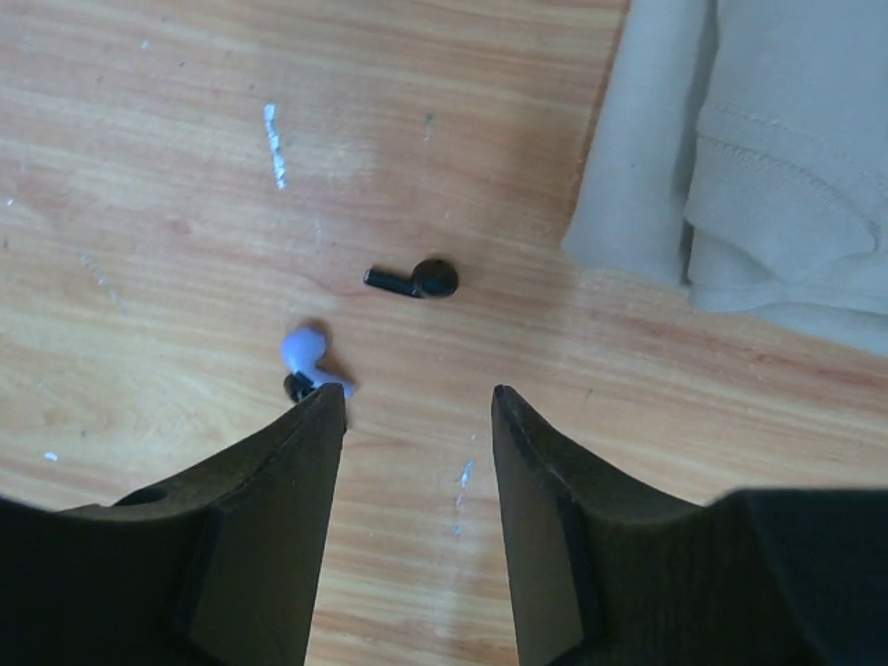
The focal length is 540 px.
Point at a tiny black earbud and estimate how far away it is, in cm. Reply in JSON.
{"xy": [433, 278], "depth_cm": 17.7}
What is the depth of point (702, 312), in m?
0.181
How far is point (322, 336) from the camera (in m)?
0.197
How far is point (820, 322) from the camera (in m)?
0.162
